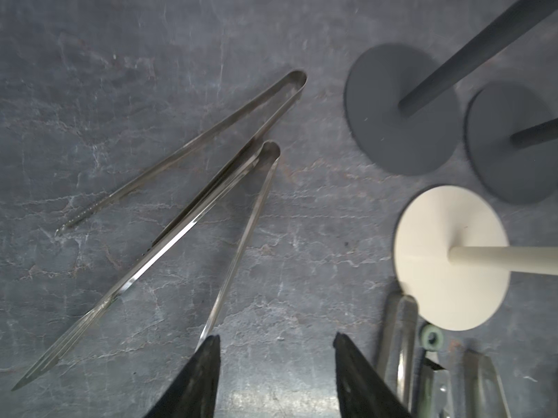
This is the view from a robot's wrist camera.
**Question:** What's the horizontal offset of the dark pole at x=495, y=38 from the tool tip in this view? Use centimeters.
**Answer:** 15.0 centimeters to the right

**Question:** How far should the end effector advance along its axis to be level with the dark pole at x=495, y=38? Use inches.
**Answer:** ~5.1 inches

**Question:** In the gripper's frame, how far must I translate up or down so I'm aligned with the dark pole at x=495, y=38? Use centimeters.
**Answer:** 11.5 centimeters up

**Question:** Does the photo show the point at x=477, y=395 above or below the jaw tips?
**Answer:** below

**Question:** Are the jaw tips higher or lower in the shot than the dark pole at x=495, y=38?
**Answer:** lower

